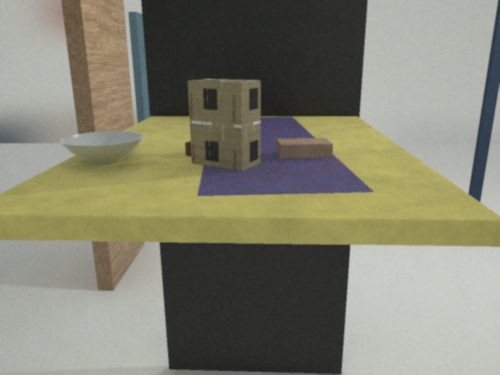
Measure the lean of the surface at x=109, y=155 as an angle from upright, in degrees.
around 49°

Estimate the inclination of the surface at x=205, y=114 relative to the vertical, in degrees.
around 0°

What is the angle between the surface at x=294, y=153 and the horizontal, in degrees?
around 90°

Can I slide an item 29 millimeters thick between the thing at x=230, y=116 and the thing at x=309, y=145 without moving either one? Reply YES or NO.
YES

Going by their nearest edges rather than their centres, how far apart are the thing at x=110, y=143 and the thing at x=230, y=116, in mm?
around 81 millimeters

